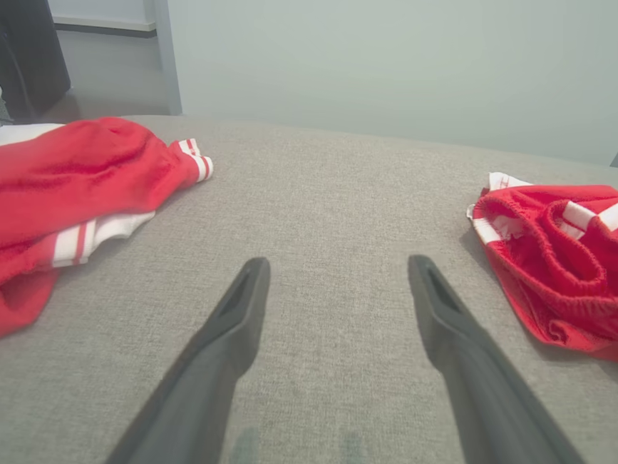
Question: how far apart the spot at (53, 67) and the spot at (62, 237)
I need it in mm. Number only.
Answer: 1527

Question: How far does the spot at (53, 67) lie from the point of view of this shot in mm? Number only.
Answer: 1349

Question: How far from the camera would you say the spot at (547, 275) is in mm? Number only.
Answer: 202

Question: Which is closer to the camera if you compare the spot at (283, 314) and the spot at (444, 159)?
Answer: spot at (283, 314)

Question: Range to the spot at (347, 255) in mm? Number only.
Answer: 242

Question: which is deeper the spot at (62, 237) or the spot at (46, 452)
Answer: spot at (62, 237)

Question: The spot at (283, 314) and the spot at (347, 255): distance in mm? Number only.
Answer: 62

